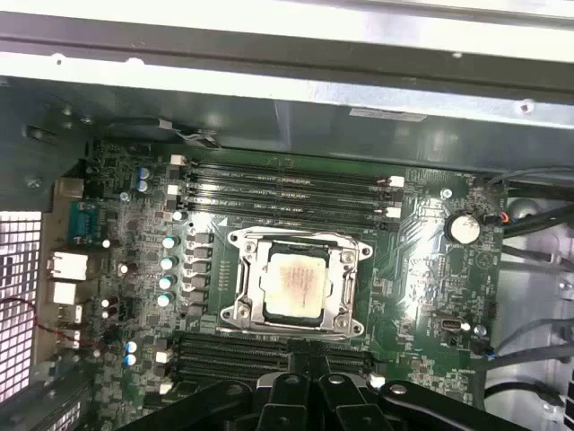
Q1. Please tell me the depth of the surface at (470, 290) as seen from the camera. (Unit: inches)
A1. 10.1

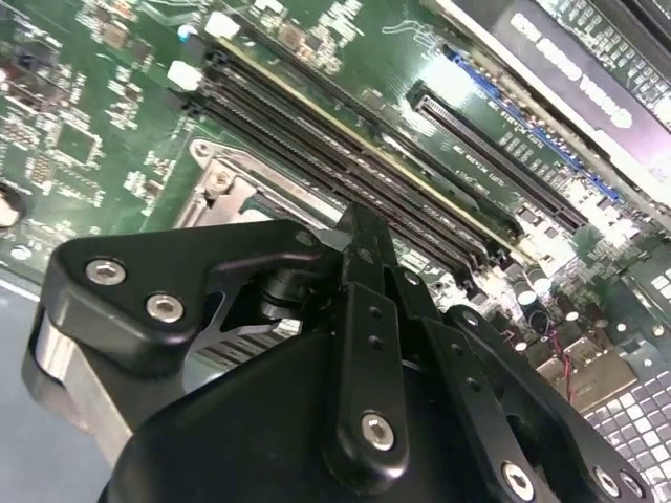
Q2. Please tell me the depth of the surface at (572, 433) as seen from the camera. (Unit: inches)
A2. 3.4

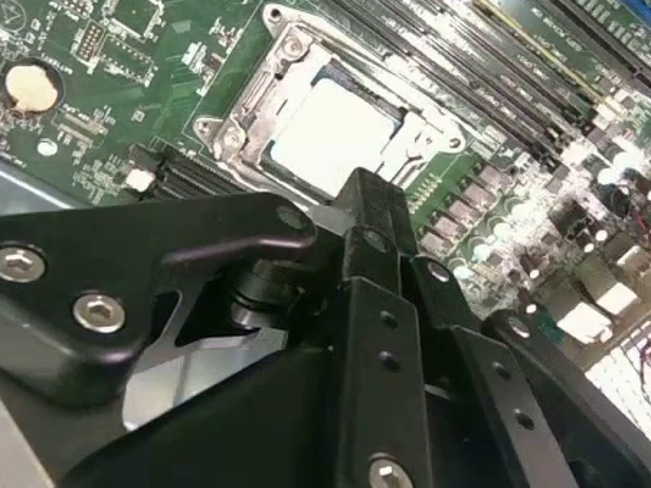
Q3. Please tell me the depth of the surface at (300, 340) as seen from the camera. (Unit: inches)
A3. 4.3

